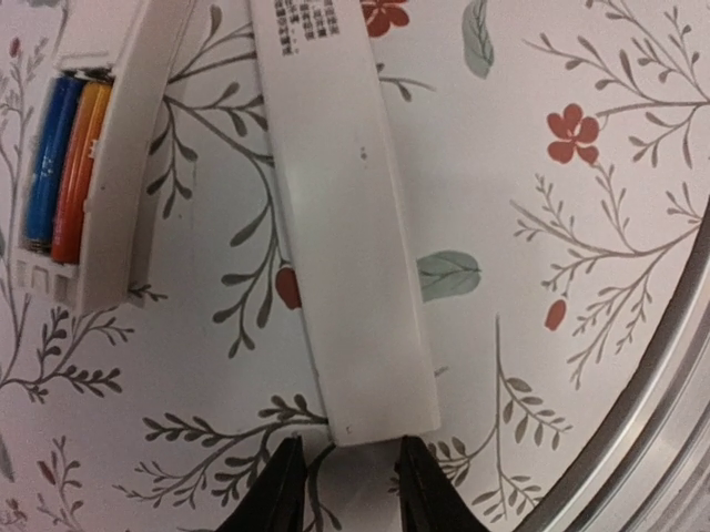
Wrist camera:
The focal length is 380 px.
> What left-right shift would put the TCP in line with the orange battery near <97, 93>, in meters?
Maybe 0.060 m to the left.
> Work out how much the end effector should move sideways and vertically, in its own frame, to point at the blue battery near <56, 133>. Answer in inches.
You'd move 2.9 in to the left and 3.4 in up.
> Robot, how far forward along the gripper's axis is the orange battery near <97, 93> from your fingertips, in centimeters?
Close to 1.6 cm.
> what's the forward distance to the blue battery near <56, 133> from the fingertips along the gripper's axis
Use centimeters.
1.4 cm from the fingertips.
